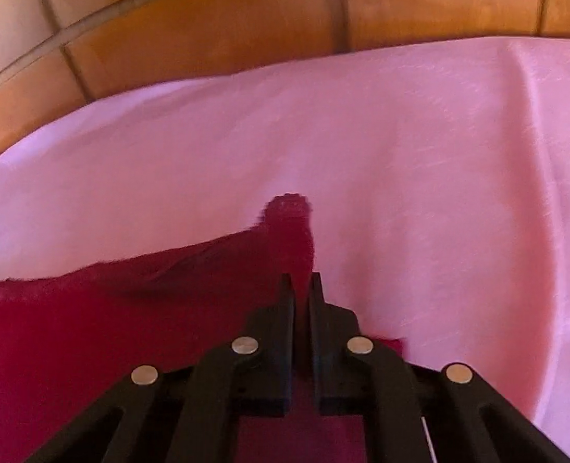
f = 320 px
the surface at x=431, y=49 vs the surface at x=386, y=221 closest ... The surface at x=386, y=221.
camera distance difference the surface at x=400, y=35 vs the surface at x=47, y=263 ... 12.5 centimetres.
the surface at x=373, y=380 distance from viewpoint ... 6.5 centimetres.
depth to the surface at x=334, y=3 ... 32.5 centimetres.
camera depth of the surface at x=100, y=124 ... 35.5 centimetres.
